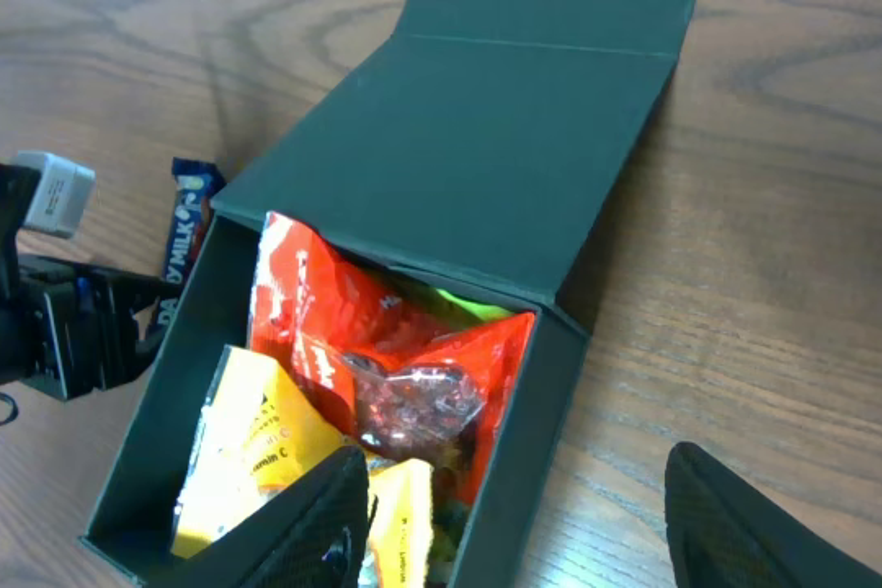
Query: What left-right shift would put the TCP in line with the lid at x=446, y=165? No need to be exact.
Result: I'd say 0.03 meters to the left.
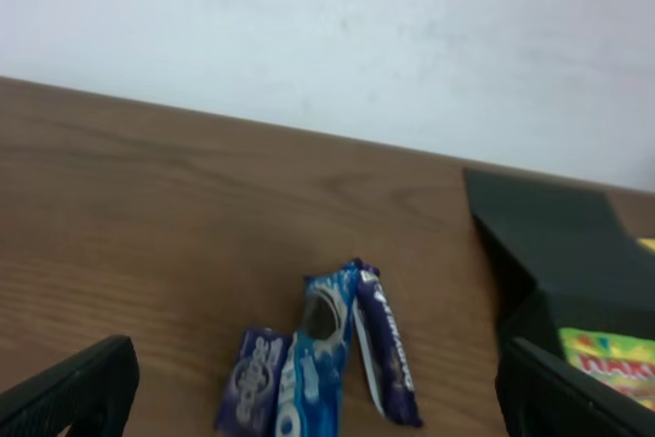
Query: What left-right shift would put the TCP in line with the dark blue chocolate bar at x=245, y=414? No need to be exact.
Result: I'd say 0.05 meters to the left.
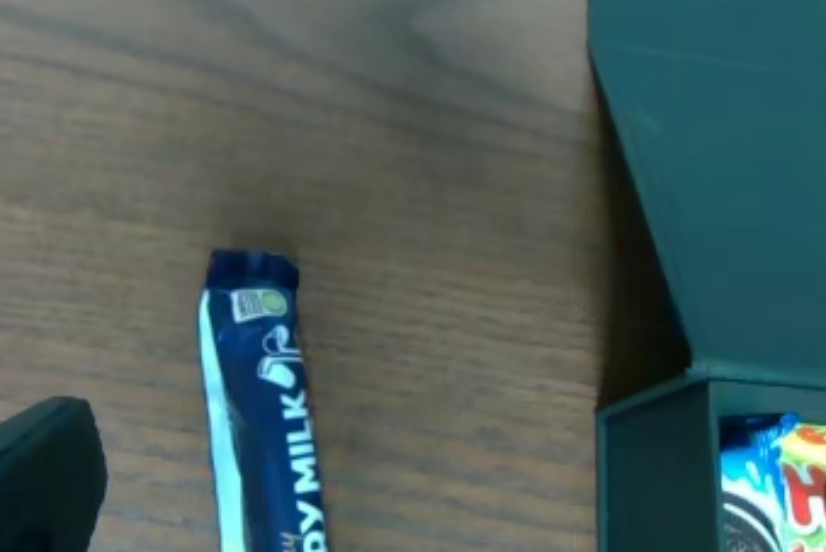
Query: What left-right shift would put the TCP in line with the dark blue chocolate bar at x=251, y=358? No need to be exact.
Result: I'd say 0.07 meters to the left.
